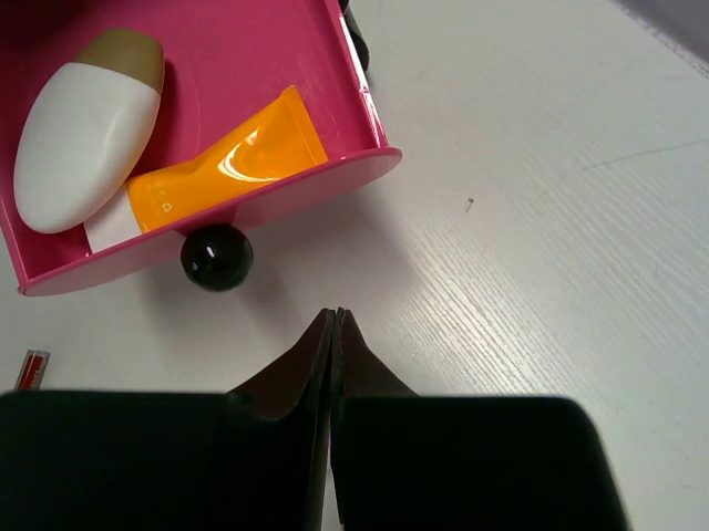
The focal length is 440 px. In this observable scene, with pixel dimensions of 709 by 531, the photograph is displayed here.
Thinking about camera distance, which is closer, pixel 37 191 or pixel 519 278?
pixel 37 191

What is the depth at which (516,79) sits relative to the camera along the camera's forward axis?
303mm

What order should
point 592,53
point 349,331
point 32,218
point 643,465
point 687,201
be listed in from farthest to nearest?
1. point 592,53
2. point 687,201
3. point 643,465
4. point 32,218
5. point 349,331

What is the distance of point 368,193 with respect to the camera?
305 mm

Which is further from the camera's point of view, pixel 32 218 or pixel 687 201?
pixel 687 201

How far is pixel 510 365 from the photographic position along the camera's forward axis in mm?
258

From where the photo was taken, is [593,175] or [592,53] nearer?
[593,175]

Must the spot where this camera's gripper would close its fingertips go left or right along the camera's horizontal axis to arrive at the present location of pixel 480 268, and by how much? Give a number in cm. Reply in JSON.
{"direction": "right", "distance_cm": 8.6}

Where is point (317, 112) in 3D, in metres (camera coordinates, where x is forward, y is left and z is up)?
(0.192, 0.017, 0.071)

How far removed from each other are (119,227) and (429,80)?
0.774ft

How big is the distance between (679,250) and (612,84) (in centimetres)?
12.0

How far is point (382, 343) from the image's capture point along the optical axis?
0.910ft

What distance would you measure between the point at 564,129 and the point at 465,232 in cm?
9.6

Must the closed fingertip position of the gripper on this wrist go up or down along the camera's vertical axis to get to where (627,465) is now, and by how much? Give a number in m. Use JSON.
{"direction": "down", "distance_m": 0.088}

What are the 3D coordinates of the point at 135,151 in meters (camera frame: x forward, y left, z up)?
(0.189, 0.096, 0.053)

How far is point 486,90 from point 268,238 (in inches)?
7.40

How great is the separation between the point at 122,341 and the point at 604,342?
32.3 cm

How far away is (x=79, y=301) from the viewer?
33.3 centimetres

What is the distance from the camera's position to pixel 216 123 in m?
0.202

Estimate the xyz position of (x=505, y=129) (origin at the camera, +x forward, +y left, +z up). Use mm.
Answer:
(295, -103, 97)

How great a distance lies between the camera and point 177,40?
0.674 feet

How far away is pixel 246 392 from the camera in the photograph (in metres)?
0.078

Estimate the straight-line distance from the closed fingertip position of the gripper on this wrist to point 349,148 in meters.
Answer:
0.081

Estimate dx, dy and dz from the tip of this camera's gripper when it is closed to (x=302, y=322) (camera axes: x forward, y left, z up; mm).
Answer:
(142, 29, -17)

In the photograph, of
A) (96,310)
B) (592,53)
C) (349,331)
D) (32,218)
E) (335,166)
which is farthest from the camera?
(96,310)

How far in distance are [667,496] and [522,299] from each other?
4.93 inches

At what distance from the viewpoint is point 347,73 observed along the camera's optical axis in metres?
0.177
